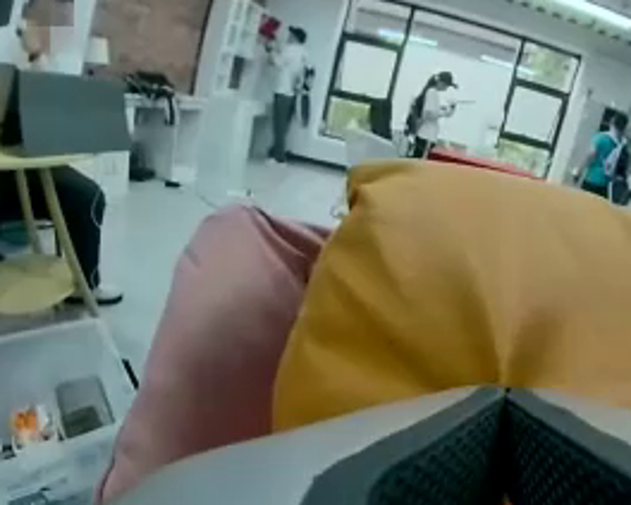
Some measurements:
1. Can you tell how far pixel (256, 22) is from the camera?
4.10 m
2. Estimate how far from the lens pixel (261, 56) is.
4.42 m
3. ok so pixel (221, 221) and pixel (221, 8), which one is further away from the camera in this shot
pixel (221, 8)
4. Tell me the distance from the viewpoint to pixel (209, 149).
3.86 m
